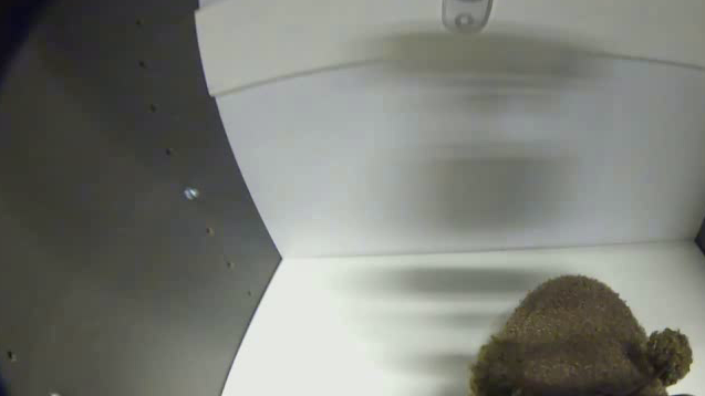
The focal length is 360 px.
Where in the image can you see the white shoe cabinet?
(356, 361)

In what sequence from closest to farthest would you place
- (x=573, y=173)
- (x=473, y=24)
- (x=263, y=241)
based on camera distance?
(x=473, y=24), (x=573, y=173), (x=263, y=241)

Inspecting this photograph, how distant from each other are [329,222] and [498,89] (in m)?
0.152

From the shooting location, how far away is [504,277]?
0.214 metres

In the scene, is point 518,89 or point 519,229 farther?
point 519,229

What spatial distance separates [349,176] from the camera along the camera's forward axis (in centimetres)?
23.0

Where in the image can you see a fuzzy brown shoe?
[572, 361]

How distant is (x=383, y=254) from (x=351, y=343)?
0.280 ft

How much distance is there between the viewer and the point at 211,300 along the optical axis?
0.215 m

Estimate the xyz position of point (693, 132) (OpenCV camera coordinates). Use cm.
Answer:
(18.9, -5.5, 13.9)

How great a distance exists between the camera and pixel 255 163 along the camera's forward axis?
24.6 cm

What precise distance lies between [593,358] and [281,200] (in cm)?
22.2

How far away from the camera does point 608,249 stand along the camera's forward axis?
0.205 metres

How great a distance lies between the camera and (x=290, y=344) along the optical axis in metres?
0.213

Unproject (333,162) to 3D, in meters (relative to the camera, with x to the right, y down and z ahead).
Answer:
(-0.013, -0.025, 0.227)

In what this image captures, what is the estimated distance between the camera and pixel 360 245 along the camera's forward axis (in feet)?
0.871

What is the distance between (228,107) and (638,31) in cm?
24.0

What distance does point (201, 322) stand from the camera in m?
0.200

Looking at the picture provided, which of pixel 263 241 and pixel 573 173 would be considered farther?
pixel 263 241
